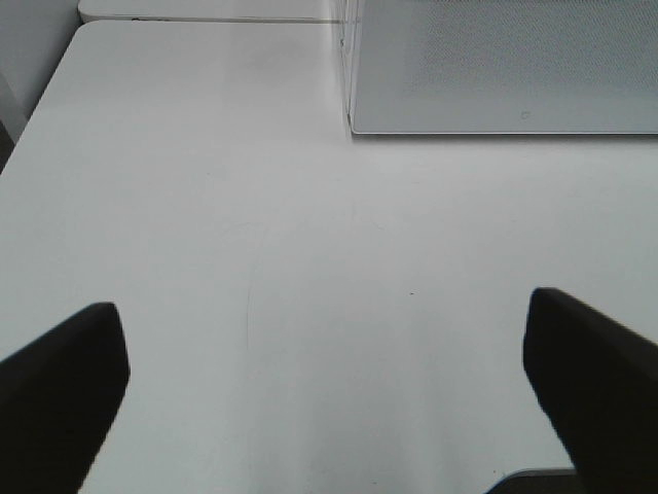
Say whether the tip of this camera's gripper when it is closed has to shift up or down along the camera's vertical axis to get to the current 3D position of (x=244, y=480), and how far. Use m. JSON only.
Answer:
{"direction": "down", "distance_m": 0.123}

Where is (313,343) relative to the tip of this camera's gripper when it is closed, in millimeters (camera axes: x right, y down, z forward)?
(-10, 56, 255)

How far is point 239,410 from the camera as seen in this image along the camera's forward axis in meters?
0.340

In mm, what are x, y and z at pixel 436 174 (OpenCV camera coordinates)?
(109, -50, 507)

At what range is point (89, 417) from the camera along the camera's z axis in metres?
0.104

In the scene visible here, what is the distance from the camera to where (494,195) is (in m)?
0.490

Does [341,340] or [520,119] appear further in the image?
[520,119]

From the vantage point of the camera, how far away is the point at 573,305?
10.8cm

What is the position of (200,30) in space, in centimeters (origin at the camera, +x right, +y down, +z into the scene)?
(-17.1, -26.4, 69.5)

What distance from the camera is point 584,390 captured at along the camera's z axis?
9.9 centimetres

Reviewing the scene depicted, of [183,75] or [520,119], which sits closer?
[520,119]

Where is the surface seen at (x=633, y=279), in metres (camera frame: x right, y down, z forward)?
(0.255, 0.046, 0.426)

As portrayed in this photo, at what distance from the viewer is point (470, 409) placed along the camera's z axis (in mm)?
347

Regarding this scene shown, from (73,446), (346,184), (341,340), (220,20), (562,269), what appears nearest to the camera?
(73,446)

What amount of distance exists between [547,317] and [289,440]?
256 mm

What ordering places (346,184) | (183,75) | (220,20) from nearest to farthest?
(346,184) < (183,75) < (220,20)

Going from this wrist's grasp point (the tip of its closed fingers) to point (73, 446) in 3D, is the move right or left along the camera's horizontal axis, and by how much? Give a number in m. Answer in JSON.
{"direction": "left", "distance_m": 0.049}

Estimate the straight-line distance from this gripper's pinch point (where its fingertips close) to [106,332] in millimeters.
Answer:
50

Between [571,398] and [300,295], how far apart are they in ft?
1.013

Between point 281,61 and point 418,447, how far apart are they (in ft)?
1.602

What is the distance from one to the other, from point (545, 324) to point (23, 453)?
10.3 centimetres

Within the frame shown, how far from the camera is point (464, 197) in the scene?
486 mm

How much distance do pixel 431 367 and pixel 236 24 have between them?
0.551 m

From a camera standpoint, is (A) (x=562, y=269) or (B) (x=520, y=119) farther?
(B) (x=520, y=119)

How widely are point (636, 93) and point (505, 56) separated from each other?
0.491 ft

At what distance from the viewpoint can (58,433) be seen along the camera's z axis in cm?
9.3

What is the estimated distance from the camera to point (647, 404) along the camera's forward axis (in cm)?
8.1
